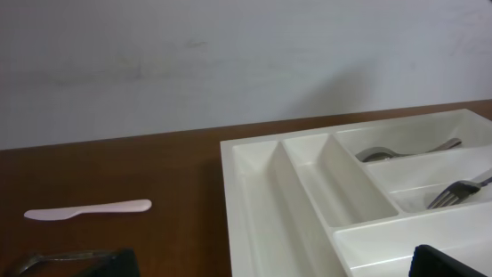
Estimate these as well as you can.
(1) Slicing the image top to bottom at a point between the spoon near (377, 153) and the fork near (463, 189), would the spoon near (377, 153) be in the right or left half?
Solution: left
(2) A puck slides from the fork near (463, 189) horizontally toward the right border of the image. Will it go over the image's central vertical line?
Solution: no
